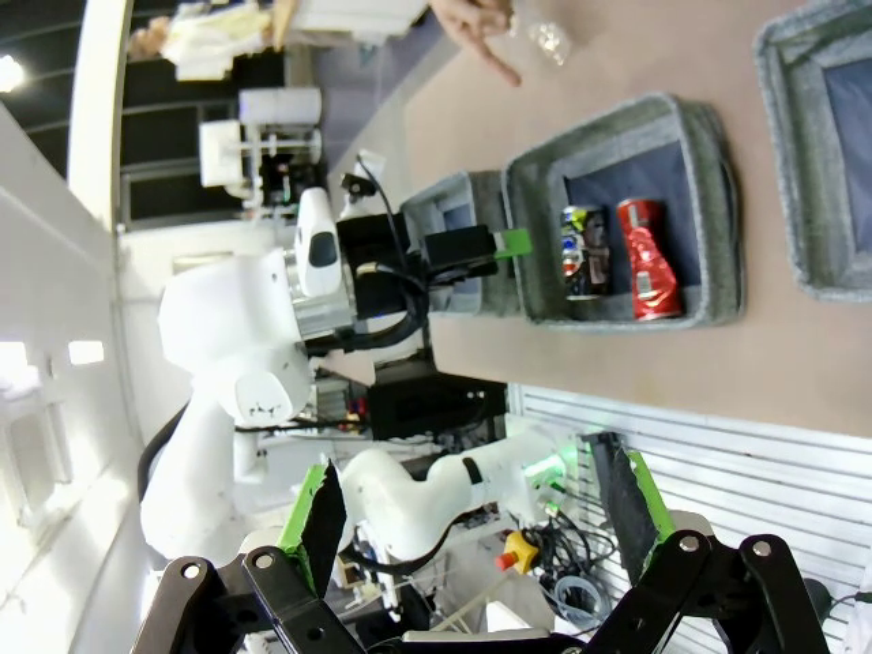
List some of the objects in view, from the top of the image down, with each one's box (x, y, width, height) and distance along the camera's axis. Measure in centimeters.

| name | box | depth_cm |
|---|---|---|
| gray fabric basket | [756, 0, 116, 302] | 28.2 |
| clear plastic bag | [510, 0, 64, 67] | 62.1 |
| gray fabric basket | [503, 94, 241, 238] | 63.8 |
| gray fabric basket | [401, 172, 119, 144] | 69.6 |
| red crushed can | [617, 199, 67, 121] | 47.8 |
| black printed can | [561, 206, 49, 95] | 56.8 |

